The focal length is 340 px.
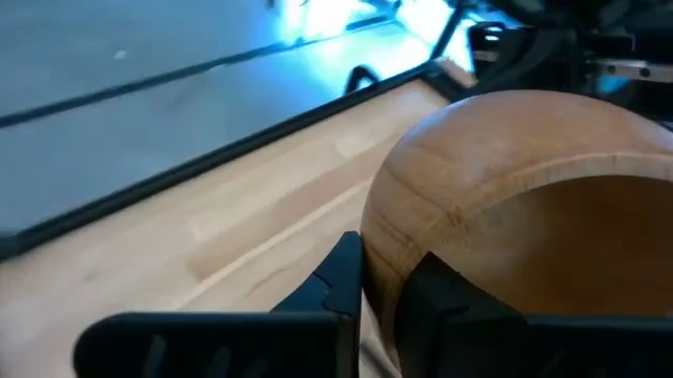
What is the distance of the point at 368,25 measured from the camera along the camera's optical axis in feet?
8.891

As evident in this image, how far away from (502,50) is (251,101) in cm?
175.9

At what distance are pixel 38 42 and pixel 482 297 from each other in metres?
2.444

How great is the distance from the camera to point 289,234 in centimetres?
48.8

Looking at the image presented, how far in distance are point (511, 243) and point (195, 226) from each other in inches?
16.70

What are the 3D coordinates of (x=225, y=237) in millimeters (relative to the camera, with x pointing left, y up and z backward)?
(155, -61, -462)

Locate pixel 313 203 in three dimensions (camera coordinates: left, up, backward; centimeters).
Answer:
(4.0, -1.6, -53.0)

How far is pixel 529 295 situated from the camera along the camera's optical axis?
0.125 metres

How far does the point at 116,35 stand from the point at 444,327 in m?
2.454

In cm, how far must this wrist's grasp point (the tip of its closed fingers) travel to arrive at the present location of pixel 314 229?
39.8

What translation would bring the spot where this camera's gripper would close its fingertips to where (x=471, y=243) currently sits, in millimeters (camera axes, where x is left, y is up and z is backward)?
(-40, 0, -19)

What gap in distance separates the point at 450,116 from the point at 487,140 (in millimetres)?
19

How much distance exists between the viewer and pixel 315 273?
0.077 metres

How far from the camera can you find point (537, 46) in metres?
0.255

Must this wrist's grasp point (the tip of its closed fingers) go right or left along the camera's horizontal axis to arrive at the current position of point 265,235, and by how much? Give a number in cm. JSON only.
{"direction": "left", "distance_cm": 11.4}

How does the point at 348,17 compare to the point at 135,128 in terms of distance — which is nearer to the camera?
the point at 135,128

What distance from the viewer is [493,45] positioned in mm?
312

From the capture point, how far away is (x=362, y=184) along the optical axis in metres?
0.576

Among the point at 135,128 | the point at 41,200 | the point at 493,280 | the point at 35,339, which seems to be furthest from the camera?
the point at 135,128

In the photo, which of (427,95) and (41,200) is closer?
(427,95)

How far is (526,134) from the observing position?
7.6 cm

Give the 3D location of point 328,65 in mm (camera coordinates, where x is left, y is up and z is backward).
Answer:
(74, 851, -2272)

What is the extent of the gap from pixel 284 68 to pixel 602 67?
208.9 cm

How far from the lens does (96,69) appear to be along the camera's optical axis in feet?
5.683

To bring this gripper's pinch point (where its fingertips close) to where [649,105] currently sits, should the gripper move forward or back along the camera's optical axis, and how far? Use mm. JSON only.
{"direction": "forward", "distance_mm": 107}

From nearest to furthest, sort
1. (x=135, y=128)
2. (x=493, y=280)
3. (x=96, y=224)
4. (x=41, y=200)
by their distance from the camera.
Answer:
(x=493, y=280)
(x=96, y=224)
(x=41, y=200)
(x=135, y=128)

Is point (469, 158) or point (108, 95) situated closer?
point (469, 158)
